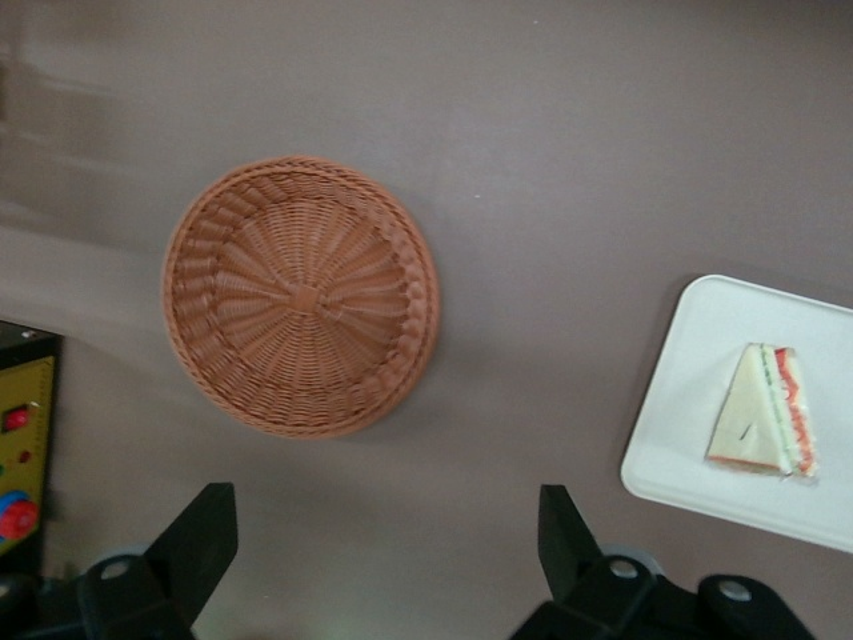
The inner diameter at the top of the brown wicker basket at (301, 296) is 27 centimeters.
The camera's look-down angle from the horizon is 80°.
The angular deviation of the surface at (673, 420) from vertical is 89°.
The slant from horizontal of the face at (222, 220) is 59°.
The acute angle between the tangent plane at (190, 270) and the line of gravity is 32°.
